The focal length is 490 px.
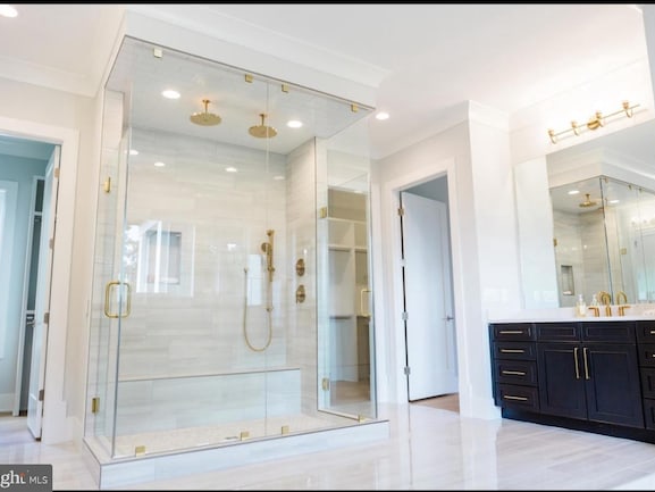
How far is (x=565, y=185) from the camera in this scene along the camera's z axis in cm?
443

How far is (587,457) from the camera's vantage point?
9.74ft

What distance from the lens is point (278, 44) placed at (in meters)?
3.51

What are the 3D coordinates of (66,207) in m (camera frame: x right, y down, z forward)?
(-2.07, -0.31, 3.92)

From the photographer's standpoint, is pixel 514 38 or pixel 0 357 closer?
pixel 514 38

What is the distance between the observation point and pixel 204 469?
2806 millimetres

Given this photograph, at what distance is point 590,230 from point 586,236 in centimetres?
7

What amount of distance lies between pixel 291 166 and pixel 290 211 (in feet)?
1.40

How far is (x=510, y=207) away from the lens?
4.80m

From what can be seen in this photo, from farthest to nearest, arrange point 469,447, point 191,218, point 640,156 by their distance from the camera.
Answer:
point 191,218
point 640,156
point 469,447

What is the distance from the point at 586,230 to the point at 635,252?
1.50ft

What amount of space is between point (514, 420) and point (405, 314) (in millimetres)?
1651

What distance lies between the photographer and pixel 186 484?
102 inches

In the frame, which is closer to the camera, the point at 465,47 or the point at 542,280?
the point at 465,47

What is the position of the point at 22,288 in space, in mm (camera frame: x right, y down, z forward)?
(-3259, 448, 5293)

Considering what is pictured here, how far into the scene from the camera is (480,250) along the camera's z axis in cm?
450

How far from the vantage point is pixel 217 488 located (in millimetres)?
2520

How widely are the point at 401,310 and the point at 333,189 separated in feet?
5.77

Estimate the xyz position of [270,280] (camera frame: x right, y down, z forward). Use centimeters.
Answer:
(-54, 32, 469)

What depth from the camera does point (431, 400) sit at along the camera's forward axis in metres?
5.33

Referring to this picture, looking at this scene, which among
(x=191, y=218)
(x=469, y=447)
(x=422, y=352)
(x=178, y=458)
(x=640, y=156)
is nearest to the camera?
(x=178, y=458)

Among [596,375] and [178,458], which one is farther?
[596,375]

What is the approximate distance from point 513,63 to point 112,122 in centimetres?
313
